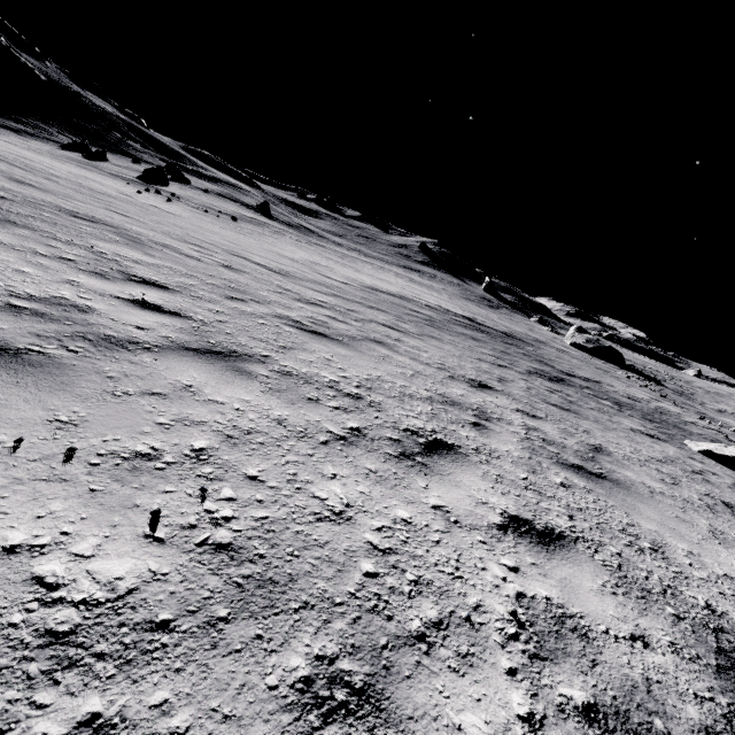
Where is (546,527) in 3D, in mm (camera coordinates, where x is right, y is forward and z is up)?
(1325, 2727, -1189)

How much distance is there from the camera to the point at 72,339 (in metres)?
2.61

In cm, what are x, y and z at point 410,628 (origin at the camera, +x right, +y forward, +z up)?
(17, 145, -103)

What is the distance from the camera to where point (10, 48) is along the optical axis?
4409 cm

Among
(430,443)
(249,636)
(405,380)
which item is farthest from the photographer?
(405,380)

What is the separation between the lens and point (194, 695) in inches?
39.1

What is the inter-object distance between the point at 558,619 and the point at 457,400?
3604 mm

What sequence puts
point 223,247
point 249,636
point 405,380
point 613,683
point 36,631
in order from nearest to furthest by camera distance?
point 36,631, point 249,636, point 613,683, point 405,380, point 223,247

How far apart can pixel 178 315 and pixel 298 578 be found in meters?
3.41

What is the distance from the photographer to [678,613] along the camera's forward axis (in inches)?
91.4

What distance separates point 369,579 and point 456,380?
17.5 feet

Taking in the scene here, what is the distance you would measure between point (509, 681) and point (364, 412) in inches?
89.8

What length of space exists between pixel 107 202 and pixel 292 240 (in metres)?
15.5

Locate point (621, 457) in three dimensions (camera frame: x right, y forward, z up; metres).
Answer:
(4.20, 6.07, -1.49)

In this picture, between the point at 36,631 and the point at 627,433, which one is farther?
the point at 627,433

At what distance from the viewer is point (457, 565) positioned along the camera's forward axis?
6.31 ft

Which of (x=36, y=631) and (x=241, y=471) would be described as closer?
(x=36, y=631)

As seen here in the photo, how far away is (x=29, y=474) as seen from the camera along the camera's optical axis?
4.75 ft

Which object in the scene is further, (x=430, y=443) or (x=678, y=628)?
(x=430, y=443)

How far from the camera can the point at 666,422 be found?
14.0 meters

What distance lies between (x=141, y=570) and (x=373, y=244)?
82.3 meters

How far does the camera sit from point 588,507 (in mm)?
3463

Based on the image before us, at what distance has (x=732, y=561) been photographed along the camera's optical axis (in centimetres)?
360
